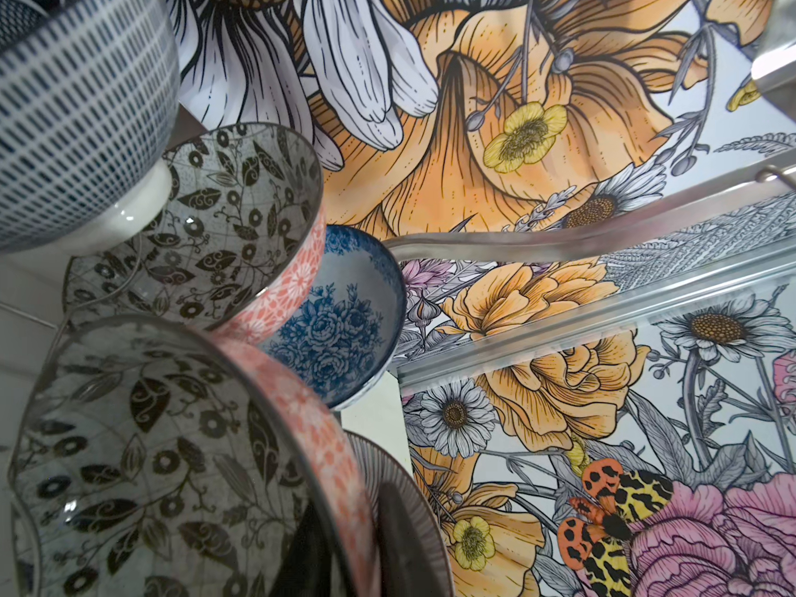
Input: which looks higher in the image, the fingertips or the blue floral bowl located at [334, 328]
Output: The blue floral bowl located at [334, 328].
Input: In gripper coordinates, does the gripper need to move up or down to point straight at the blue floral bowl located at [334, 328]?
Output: Down.
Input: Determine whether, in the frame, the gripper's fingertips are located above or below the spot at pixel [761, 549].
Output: Above.
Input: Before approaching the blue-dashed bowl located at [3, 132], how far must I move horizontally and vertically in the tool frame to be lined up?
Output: Left by 0.068 meters, up by 0.084 meters.
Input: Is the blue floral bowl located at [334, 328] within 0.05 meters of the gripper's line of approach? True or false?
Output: True.
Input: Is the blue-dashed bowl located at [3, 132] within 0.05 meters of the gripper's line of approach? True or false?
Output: False.
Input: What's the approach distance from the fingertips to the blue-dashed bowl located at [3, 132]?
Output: Around 0.015 meters.
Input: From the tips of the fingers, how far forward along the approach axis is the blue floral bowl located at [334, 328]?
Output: Around 0.147 meters.
